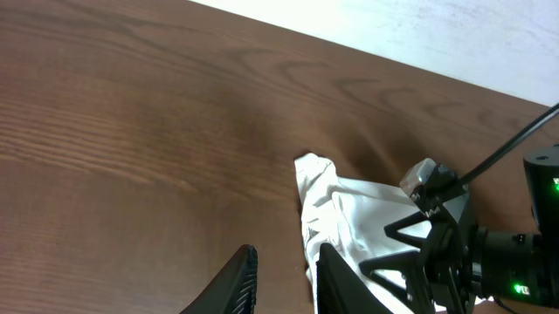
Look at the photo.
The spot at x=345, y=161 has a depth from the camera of 47 centimetres.
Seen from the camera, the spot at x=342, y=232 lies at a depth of 40 centimetres.
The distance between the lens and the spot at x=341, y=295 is 6 centimetres.
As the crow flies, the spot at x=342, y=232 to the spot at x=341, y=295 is 35 centimetres.
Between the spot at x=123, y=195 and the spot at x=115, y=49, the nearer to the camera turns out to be the spot at x=123, y=195.
